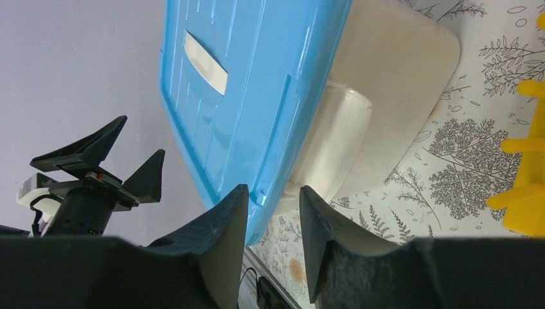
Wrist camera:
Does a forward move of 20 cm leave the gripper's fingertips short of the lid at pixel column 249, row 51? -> no
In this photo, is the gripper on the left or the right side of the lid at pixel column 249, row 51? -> right
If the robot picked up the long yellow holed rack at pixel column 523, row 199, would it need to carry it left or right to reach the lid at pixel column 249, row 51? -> left
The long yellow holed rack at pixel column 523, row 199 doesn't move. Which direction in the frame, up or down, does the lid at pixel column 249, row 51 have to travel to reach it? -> down
